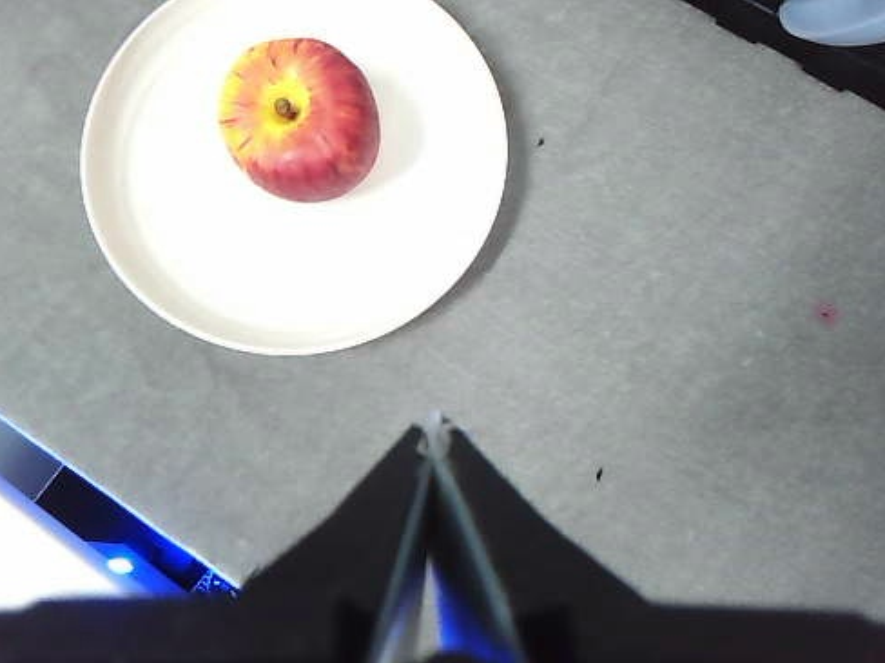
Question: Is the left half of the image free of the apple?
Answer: no

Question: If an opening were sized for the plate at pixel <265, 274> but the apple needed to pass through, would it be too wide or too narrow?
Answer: too wide

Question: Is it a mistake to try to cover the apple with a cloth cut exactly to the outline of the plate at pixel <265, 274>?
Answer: no

